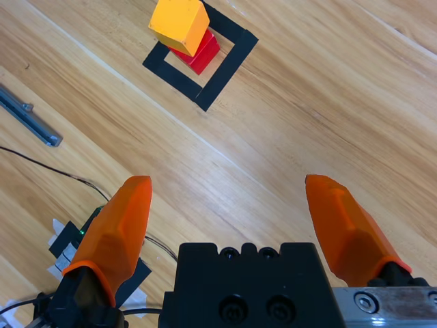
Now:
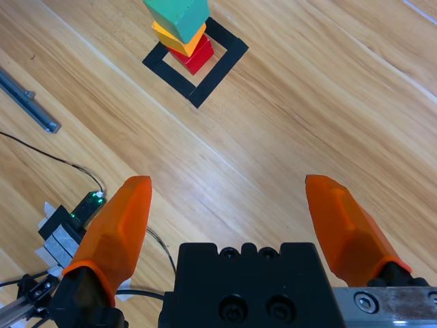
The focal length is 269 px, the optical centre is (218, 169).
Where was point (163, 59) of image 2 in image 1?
[165, 60]
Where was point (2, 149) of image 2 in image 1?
[5, 166]
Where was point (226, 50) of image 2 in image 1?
[233, 44]
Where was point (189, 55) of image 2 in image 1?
[192, 54]
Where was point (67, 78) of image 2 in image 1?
[65, 87]
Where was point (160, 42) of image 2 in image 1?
[159, 42]
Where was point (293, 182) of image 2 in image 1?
hidden
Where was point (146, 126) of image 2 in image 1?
[151, 134]
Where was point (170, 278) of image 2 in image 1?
hidden
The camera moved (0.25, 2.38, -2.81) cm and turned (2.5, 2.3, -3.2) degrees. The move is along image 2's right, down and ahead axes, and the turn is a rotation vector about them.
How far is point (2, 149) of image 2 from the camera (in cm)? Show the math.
Same point in image 1: (5, 166)
Lens distortion: small
With the camera's turn undone = (5, 166) rotated by (-2.5, -2.3, 3.2) degrees = (-13, 165)
Shift in y = 165 − 149 = 16 px
Pixels from centre = 165 − 169 = -4 px
Depth = (focal length × move down − pixels from centre × move ahead) ÷ shift = (269 × 2.38 − (-4) × (-2.81)) ÷ 16 = (640.22 − 11.24) ÷ 16 = 628.98 ÷ 16 = 39.3 cm
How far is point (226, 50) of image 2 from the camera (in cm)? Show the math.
Same point in image 1: (233, 44)
Lens distortion: small
With the camera's turn undone = (233, 44) rotated by (-2.5, -2.3, 3.2) degrees = (228, 59)
Shift in y = 59 − 50 = 9 px, too small to triangulate
Depth by eye ≈ 34.6 cm
